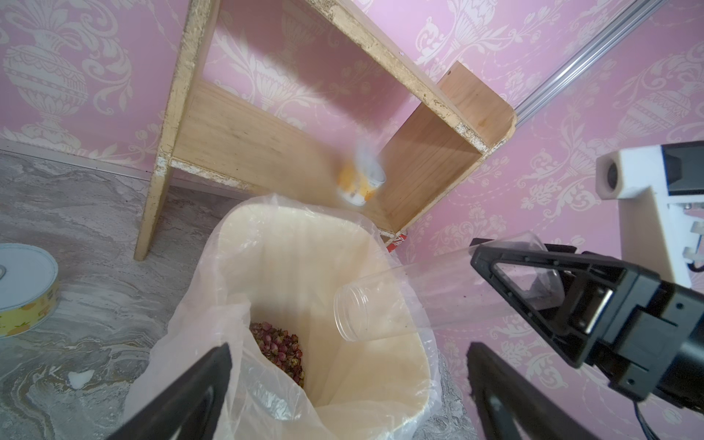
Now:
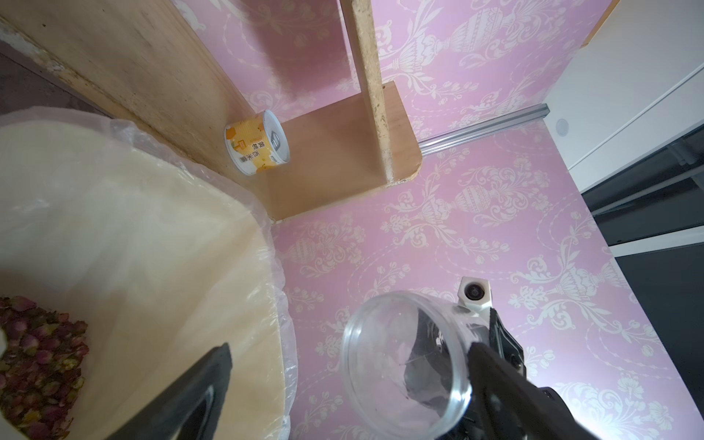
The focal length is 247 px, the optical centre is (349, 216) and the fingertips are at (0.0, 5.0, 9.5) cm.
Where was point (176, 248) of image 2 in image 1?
[325, 269]
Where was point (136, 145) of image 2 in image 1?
[279, 204]
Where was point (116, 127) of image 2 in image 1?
[268, 198]
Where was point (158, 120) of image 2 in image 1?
[295, 192]
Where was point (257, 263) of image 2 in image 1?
[376, 261]
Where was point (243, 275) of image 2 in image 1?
[369, 273]
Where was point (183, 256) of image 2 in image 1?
[331, 274]
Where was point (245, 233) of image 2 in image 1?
[363, 243]
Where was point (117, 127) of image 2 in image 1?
[269, 198]
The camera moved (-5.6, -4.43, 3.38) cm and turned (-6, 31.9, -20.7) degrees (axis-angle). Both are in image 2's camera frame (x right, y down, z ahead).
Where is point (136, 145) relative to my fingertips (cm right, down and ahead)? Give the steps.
Same point in image 1: (279, 204)
Lens distortion: small
With the camera's turn undone = (279, 204) rotated by (6, -31.9, 20.7) degrees = (99, 100)
Parallax in y = 100 - 145 = -45 px
Pixels from centre = 100 - 216 = -116 px
Depth = (focal length * move down - pixels from centre * move ahead) / parallax = (247 * (-4.43) - (-116) * 3.38) / (-45) = (-1094.21 - (-392.08)) / (-45) = -702.13 / (-45) = 15.6 cm
Right of the camera ≈ -13.5 cm
Down from the camera ≈ -4.2 cm
Offset = (right, down, depth) - fingertips = (-13.5, -4.2, 15.6) - (0.0, 5.0, 9.5) = (-13.5, -9.2, 6.1) cm
Would the fingertips close on that exact spot? no
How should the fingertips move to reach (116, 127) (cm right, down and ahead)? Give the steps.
Same point in image 1: (268, 198)
Lens distortion: small, but non-square pixels can throw off triangulation
Estimated depth ≈ 13.8 cm
Right of the camera ≈ -13.0 cm
Down from the camera ≈ -4.6 cm
Offset = (right, down, depth) - fingertips = (-13.0, -4.6, 13.8) - (0.0, 5.0, 9.5) = (-13.0, -9.6, 4.3) cm
Would the fingertips close on that exact spot? no
